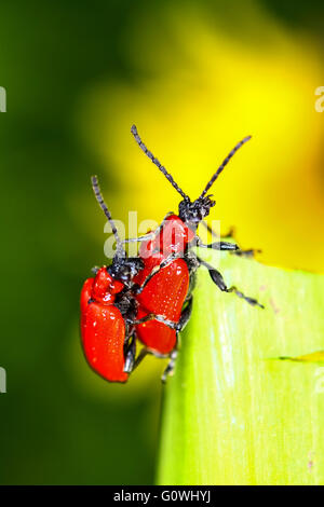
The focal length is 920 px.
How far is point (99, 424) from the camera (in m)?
0.049
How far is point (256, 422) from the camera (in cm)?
3.2
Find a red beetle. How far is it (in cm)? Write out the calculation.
Pixel: (176, 265)
Opposite edges: (167, 371), (239, 142)
Apparent size = √((239 - 167)² + (371 - 142)²) = 240 px
Actual size ≈ 1.1 cm
Depth = focal length · actual size / apparent size = 920 · 1.1 / 240 = 4.2 cm
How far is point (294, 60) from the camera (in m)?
0.056
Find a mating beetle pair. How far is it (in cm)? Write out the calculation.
Pixel: (148, 287)
Opposite edges: (103, 375), (245, 138)
Apparent size = √((245 - 103)² + (375 - 138)²) = 276 px
Actual size ≈ 1.3 cm
Depth = focal length · actual size / apparent size = 920 · 1.3 / 276 = 4.3 cm
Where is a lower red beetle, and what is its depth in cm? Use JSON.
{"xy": [109, 312], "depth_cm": 4.4}
